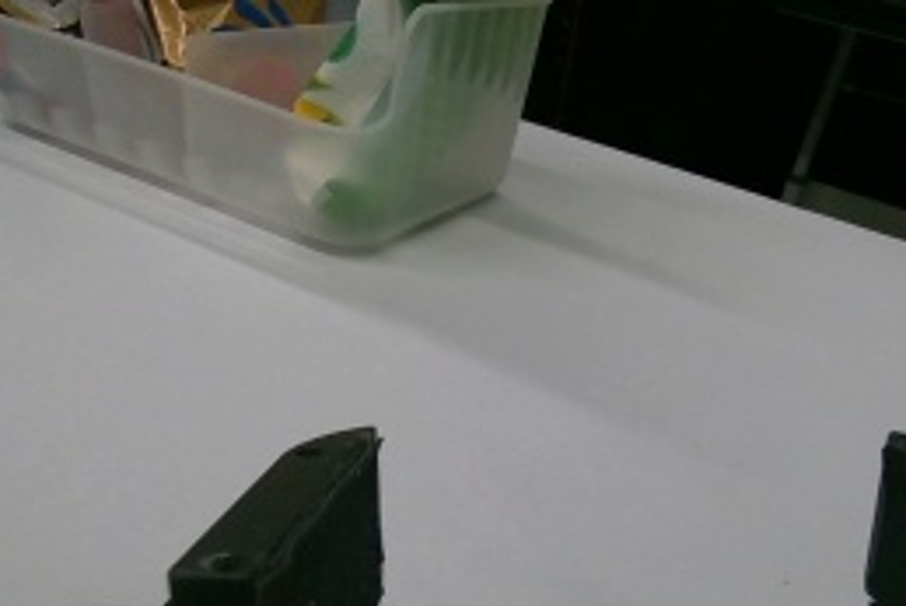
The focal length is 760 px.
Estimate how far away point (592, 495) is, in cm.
20.7
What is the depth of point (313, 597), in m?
0.075
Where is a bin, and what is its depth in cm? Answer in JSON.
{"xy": [250, 120], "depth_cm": 27.9}
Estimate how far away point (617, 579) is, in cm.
18.4
